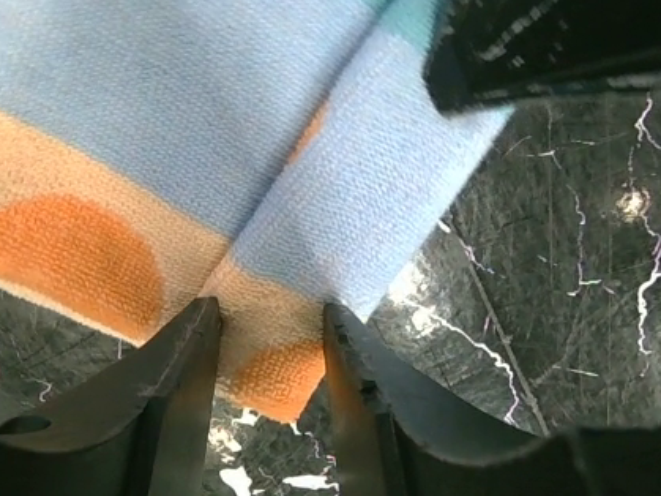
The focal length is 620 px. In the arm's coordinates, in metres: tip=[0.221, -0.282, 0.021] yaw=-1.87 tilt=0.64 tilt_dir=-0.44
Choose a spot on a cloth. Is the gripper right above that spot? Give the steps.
Cloth: pixel (117, 87)
Where the gripper would land: (267, 322)
Offset right in the picture ≈ -0.033 m
Offset up in the picture ≈ 0.055 m
Picture right, in the arm's axes = (cos(yaw), sin(yaw)) = (cos(-1.87), sin(-1.87)) = (-0.295, -0.956)
Picture up, in the arm's axes = (-sin(yaw), cos(yaw)) = (0.956, -0.295)
Move = offset right · picture right + offset up · picture up = -0.033 · (-0.295, -0.956) + 0.055 · (0.956, -0.295) = (0.062, 0.015) m
Goal = tip + move = (0.221, -0.282) + (0.062, 0.015) = (0.283, -0.267) m
Distance to move = √(0.062² + 0.015²) = 0.064 m
Lined up (within 0.02 m)? 0.064 ≥ 0.02, so no
